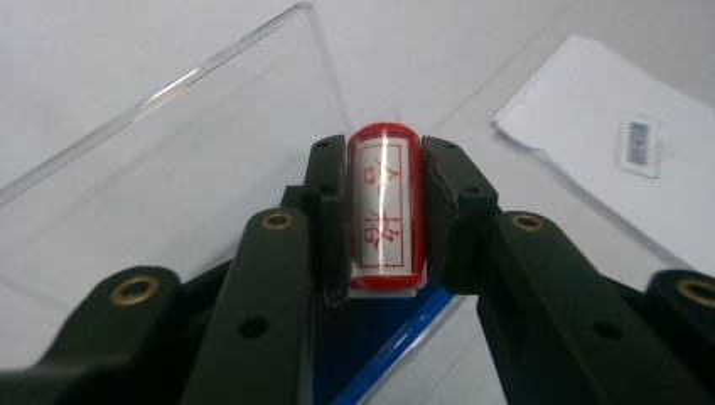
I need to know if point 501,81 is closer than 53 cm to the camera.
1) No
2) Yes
2)
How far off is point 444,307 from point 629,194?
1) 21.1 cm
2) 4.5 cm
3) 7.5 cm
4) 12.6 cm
4)
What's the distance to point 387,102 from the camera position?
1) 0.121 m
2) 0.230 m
2)
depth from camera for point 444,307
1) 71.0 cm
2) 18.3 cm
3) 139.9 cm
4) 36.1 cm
2)
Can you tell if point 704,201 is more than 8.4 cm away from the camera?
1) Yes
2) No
1)
